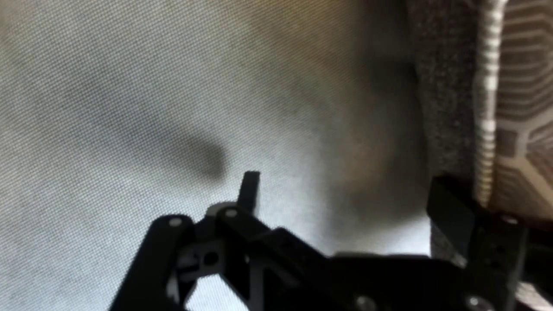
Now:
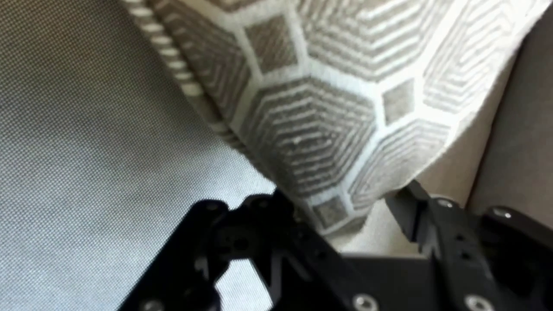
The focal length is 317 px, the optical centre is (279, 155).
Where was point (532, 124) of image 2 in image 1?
out of view
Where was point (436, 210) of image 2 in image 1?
on the gripper
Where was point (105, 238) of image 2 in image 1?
hidden
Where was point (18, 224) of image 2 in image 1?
hidden
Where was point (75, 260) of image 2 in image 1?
hidden
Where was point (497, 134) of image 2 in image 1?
out of view
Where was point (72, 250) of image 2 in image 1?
hidden
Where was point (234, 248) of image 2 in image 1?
on the gripper
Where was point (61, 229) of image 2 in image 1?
hidden
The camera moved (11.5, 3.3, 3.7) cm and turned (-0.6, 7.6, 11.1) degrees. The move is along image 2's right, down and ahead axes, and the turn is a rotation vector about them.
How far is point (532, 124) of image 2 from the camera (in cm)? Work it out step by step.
Match in image 1: out of view, so can't triangulate
Depth: about 34.0 cm
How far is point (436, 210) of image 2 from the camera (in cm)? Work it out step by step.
Match in image 1: it moves with the camera, so can't triangulate
Depth: about 13.1 cm
